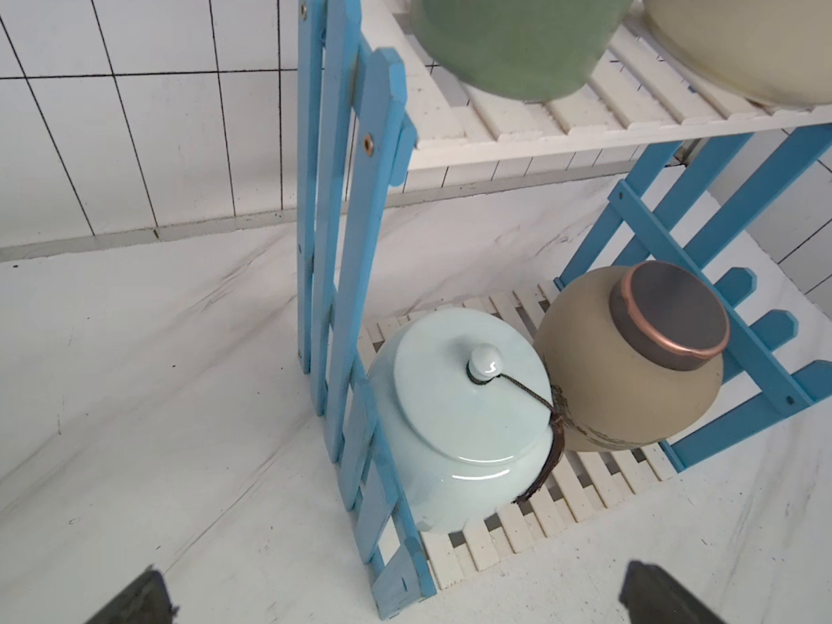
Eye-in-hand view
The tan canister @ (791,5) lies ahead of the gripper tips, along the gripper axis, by 5.2 in.
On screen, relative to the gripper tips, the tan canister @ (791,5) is higher.
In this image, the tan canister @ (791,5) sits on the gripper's right.
